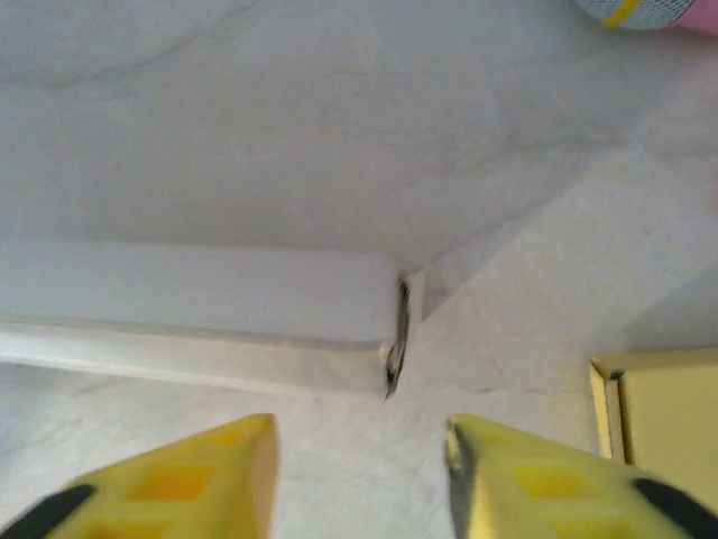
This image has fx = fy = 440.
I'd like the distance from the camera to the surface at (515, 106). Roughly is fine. About 0.22 m.
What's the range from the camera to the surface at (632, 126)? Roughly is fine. It's 0.21 m away.
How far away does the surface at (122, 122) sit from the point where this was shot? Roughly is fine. 0.26 m, roughly.
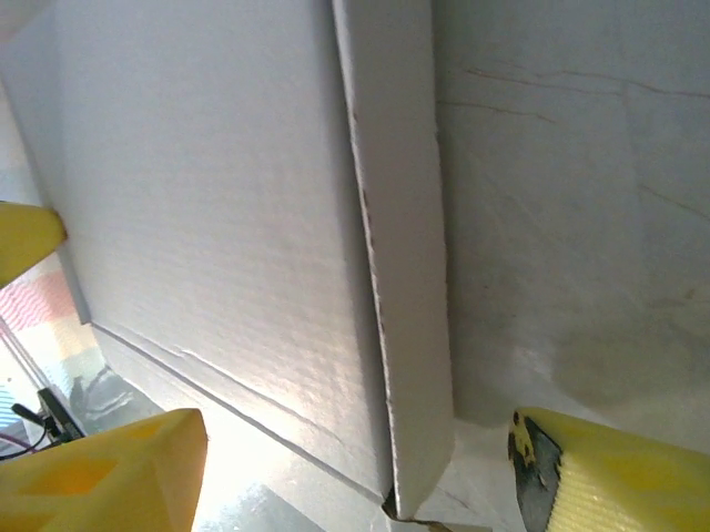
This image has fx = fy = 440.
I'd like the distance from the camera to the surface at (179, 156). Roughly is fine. About 0.12 m.
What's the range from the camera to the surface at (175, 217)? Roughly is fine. It's 0.13 m away.
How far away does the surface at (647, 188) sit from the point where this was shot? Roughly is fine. 0.08 m, roughly.
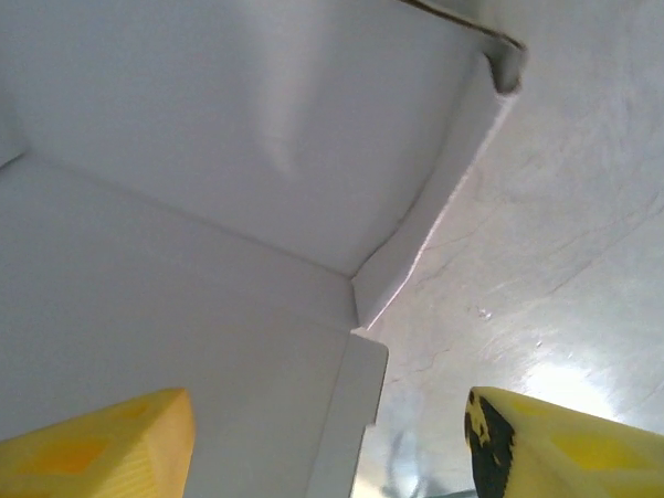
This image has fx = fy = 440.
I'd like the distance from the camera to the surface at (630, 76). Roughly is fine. About 0.13 m.
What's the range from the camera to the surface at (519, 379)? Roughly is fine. It's 0.25 m away.
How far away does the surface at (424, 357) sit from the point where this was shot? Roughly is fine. 0.26 m, roughly.
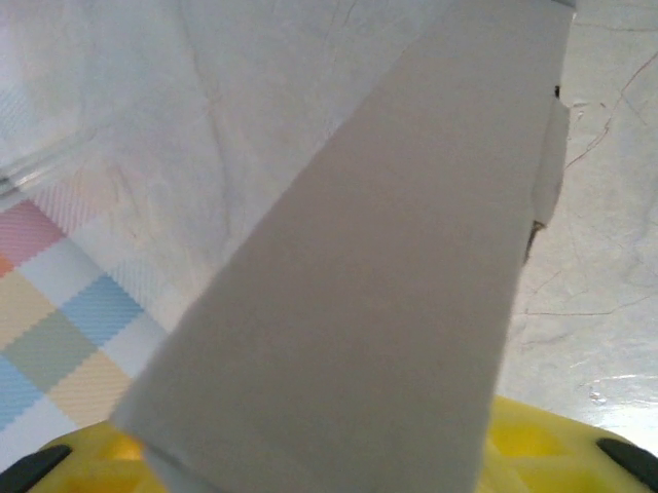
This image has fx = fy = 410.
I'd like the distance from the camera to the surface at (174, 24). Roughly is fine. About 0.19 m.
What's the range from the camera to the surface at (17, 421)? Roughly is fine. It's 0.53 m away.
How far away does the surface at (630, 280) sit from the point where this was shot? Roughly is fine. 0.14 m, roughly.
